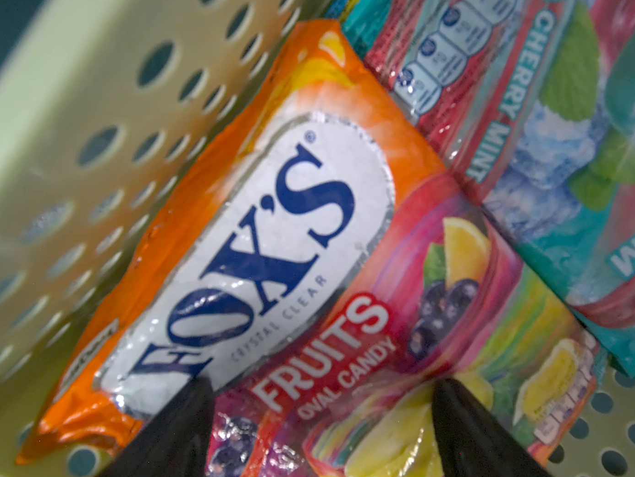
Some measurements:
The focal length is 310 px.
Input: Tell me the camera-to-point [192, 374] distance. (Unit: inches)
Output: 3.4 inches
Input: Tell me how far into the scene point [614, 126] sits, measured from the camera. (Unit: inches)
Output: 3.3 inches
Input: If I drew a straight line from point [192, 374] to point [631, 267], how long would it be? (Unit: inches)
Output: 5.3 inches
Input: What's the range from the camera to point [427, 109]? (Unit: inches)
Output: 3.2 inches
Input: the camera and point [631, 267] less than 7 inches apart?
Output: Yes
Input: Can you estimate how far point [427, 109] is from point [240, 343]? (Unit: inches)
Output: 3.0 inches
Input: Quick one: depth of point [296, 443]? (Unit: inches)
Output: 3.8 inches
